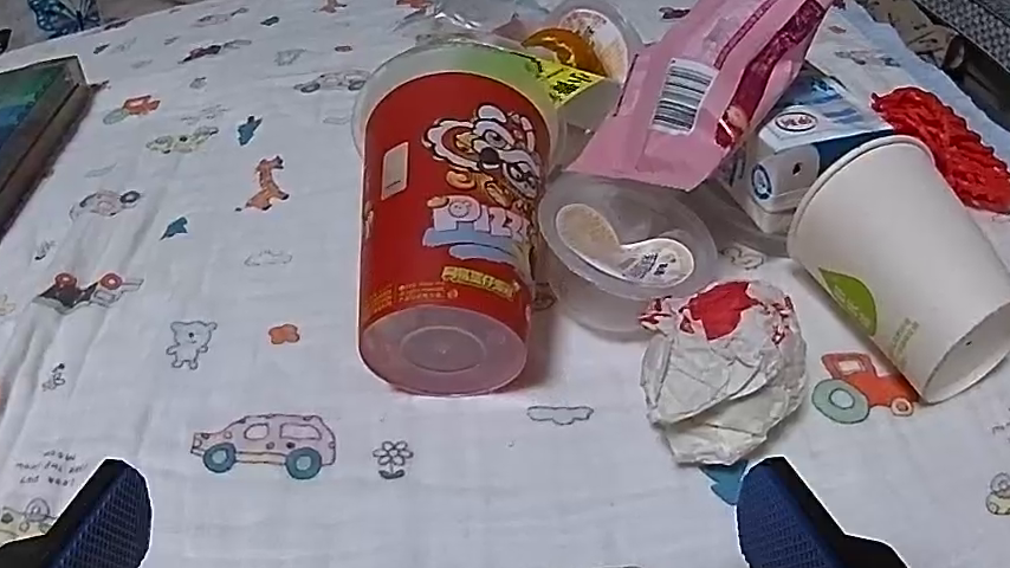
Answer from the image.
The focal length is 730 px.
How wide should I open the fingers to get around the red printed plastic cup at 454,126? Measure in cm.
6.0 cm
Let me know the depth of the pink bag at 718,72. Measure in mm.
255 mm
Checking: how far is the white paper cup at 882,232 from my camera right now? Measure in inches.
8.8 in
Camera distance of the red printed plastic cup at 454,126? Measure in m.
0.259 m
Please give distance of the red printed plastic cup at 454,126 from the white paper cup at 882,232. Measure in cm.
16.0 cm
